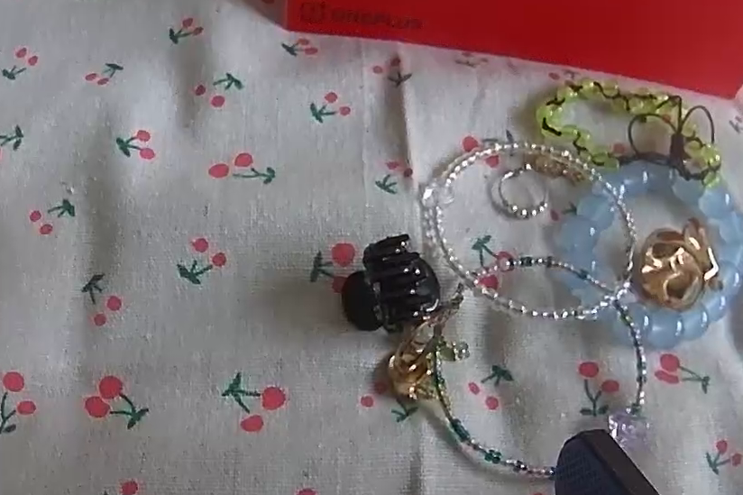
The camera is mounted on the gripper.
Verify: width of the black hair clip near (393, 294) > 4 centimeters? No.
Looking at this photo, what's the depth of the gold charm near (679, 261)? Approximately 17 centimeters.
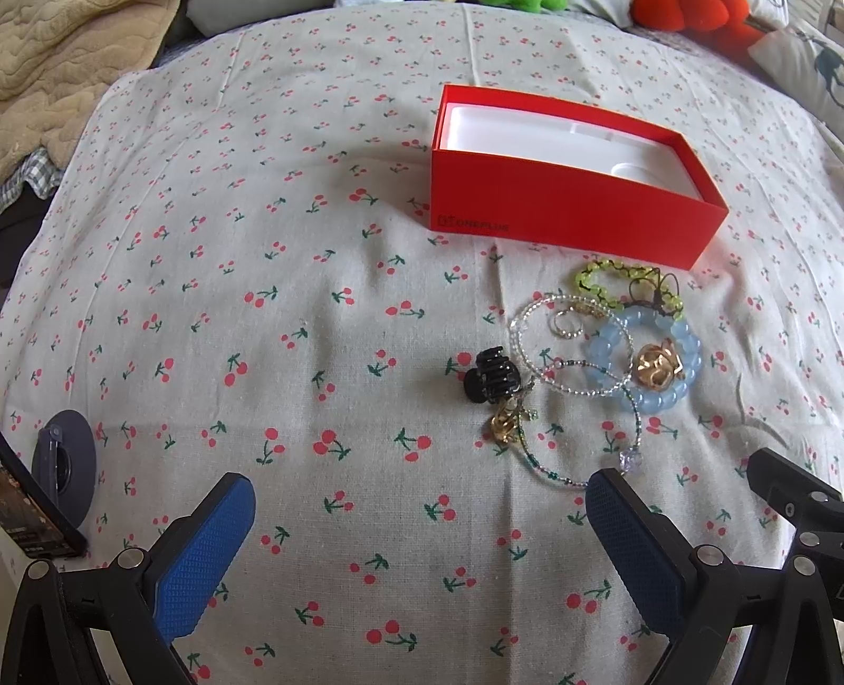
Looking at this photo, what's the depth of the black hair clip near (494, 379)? Approximately 16 centimeters.
